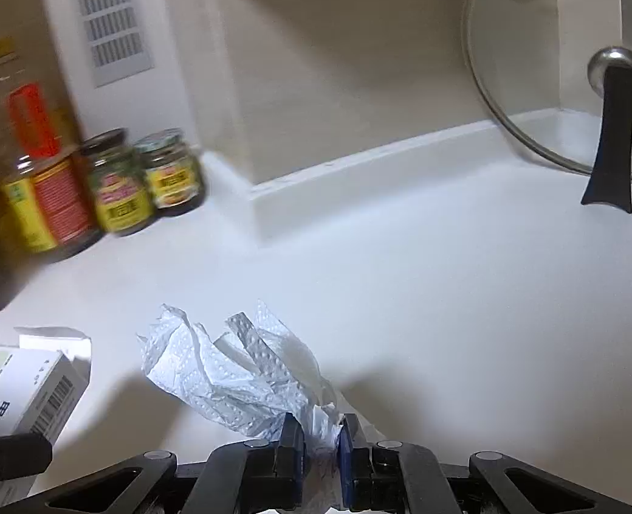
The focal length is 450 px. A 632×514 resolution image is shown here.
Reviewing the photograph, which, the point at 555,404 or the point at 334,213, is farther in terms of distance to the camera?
the point at 334,213

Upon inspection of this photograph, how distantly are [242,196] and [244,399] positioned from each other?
0.310 m

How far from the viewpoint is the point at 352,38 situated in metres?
0.400

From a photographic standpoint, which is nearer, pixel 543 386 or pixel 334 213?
pixel 543 386

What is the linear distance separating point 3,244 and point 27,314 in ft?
0.424

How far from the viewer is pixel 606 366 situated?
0.810ft

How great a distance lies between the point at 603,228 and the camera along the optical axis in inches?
15.01

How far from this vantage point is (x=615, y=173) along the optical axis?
1.272ft

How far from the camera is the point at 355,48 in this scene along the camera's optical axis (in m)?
0.407

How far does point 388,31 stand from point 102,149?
336 mm

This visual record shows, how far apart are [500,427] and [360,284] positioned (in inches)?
6.54

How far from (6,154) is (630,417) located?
2.087 feet

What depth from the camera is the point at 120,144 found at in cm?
48.9

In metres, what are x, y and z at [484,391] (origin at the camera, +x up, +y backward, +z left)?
(-0.078, -0.252, -0.101)

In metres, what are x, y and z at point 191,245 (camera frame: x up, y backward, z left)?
(0.014, -0.471, 0.131)

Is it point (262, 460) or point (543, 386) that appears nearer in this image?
point (262, 460)

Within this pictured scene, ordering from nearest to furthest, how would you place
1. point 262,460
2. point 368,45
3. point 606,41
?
point 262,460, point 368,45, point 606,41

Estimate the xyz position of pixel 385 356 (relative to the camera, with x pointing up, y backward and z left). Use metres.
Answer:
(-0.064, -0.291, -0.045)

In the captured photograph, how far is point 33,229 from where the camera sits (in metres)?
0.481

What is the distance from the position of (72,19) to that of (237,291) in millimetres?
412

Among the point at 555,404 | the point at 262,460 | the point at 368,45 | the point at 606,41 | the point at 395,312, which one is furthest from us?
the point at 606,41

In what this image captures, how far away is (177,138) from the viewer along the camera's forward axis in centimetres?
51.7

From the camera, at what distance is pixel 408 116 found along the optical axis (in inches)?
18.29
